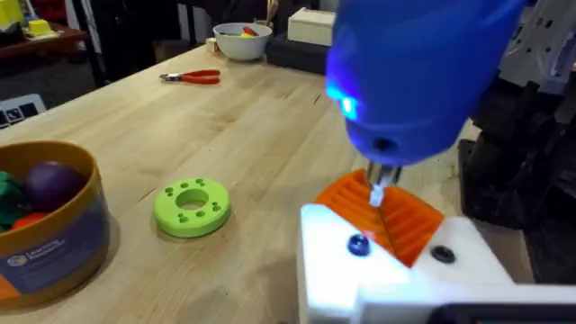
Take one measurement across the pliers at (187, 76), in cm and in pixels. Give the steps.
Physical span: about 13.1 cm
Opposite edges: (160, 76), (220, 76)
Apparent span = 220 - 160 = 60 px
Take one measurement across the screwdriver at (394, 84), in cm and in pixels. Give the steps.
Physical span: about 4.0 cm
Opposite edges: (325, 84), (489, 84)
Apparent span = 489 - 325 = 164 px
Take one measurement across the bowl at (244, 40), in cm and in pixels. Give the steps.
Physical span: about 13.0 cm
Opposite edges: (216, 41), (267, 41)
Apparent span = 267 - 216 = 51 px
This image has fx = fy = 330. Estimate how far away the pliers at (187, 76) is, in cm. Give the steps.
Distance from the camera = focal length * physical span / apparent span = 330 * 13.1 / 60 = 72.0 cm
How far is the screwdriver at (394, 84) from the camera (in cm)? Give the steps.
Distance from the camera = focal length * physical span / apparent span = 330 * 4.0 / 164 = 8.0 cm
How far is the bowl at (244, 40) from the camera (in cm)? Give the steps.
Distance from the camera = focal length * physical span / apparent span = 330 * 13.0 / 51 = 84.1 cm
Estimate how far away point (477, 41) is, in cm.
6.9
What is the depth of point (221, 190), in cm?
40.1
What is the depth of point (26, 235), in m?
0.243
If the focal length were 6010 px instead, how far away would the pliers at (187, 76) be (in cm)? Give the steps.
Distance from the camera = focal length * physical span / apparent span = 6010 * 13.1 / 60 = 1312.2 cm
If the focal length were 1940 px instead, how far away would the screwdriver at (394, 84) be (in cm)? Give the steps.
Distance from the camera = focal length * physical span / apparent span = 1940 * 4.0 / 164 = 47.3 cm
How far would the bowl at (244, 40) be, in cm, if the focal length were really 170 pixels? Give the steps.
Distance from the camera = focal length * physical span / apparent span = 170 * 13.0 / 51 = 43.3 cm
